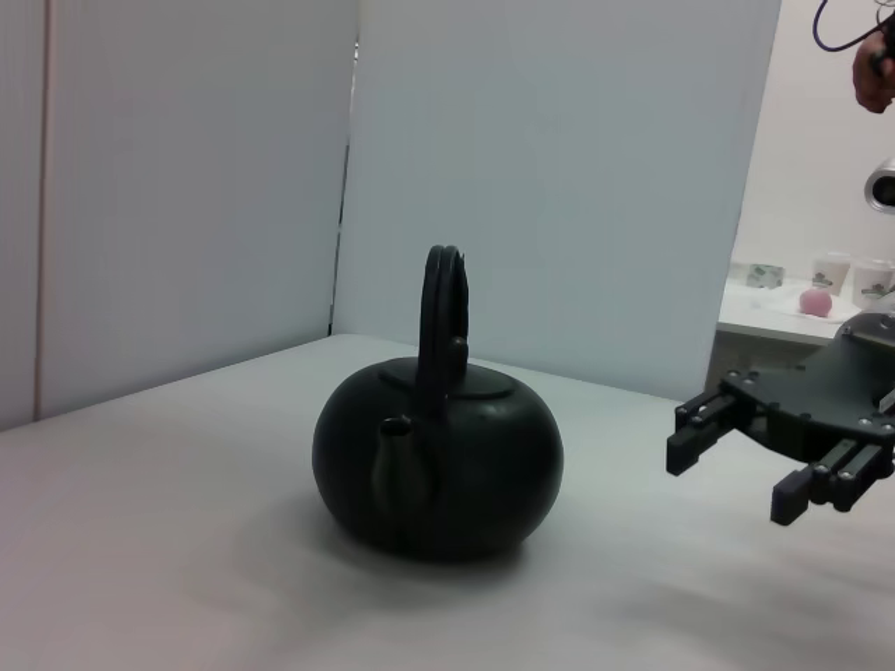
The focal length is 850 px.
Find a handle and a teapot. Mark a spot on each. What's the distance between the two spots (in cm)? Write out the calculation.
Handle: at (439, 369), depth ≈ 40.5 cm
Teapot: at (439, 450), depth ≈ 39.8 cm
Offset in the image plane ≈ 3.8 cm
Depth offset = 40.5 - 39.8 = 0.7 cm
Distance = √(offset in the image plane² + depth offset²) = √(3.8² + 0.7²) = 3.9 cm
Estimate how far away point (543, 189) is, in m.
0.84
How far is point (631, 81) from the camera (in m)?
0.79
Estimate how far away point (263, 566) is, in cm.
40.8
